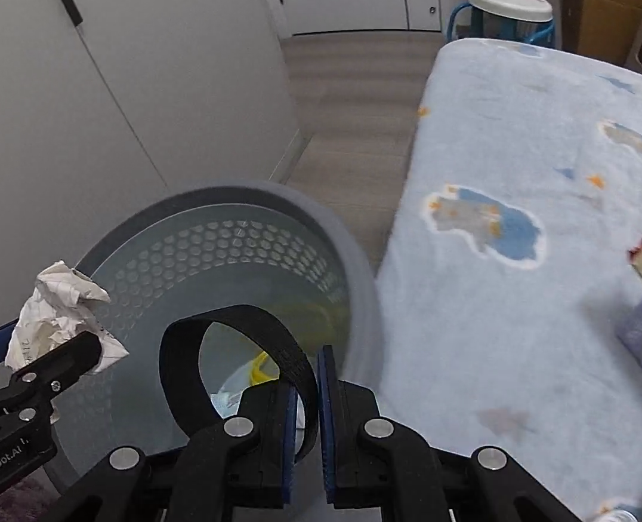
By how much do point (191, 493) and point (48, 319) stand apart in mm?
153

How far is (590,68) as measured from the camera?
1.118 ft

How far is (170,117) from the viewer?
553 mm

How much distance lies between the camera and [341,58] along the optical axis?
1.417 meters

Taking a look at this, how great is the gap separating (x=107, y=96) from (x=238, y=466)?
533 mm

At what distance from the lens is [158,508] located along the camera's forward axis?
0.059 metres

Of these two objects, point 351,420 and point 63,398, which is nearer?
point 351,420

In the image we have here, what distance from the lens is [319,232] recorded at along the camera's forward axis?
0.233 meters

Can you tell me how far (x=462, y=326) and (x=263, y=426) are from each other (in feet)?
0.476

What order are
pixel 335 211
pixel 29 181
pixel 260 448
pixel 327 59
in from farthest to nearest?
pixel 327 59, pixel 335 211, pixel 29 181, pixel 260 448

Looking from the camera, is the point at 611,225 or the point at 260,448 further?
the point at 611,225

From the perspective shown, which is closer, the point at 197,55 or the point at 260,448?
the point at 260,448

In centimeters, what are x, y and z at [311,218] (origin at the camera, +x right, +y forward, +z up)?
(-0.6, 23.5, 2.7)

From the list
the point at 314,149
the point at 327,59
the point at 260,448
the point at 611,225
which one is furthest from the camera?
the point at 327,59

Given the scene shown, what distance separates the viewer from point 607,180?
0.231 meters

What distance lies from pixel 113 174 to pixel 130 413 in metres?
0.350

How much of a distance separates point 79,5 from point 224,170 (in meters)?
0.459

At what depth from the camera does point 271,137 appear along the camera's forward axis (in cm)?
89.8

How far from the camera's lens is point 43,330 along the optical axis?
14.8 centimetres

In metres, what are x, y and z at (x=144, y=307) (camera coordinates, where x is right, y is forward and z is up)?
(-0.172, 0.326, -0.046)

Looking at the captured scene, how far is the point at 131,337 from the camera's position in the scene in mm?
317

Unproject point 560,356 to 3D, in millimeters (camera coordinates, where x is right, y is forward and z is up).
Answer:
(134, 168, -53)

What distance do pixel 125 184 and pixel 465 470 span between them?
564 mm
